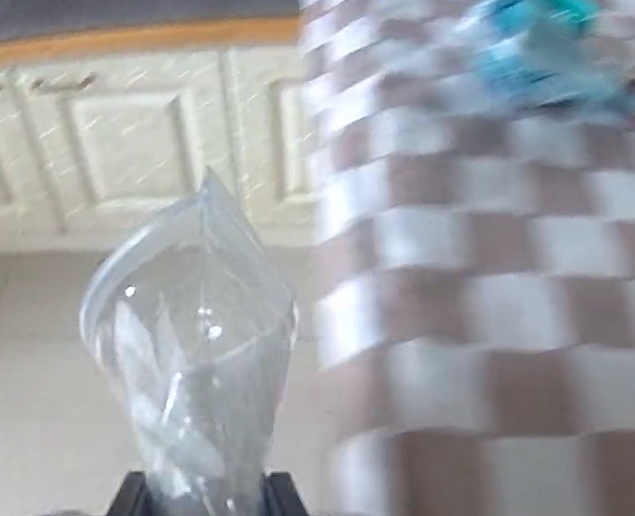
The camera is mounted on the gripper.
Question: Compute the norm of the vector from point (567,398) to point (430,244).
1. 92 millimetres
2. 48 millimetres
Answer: 1.

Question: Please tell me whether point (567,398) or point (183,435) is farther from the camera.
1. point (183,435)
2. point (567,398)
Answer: 2.

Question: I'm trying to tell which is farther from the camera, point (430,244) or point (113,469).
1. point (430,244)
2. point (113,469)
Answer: 2.

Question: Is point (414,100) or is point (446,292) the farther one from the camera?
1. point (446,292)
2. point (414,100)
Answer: 2.

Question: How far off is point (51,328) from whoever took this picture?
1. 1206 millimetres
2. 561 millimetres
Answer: 1.

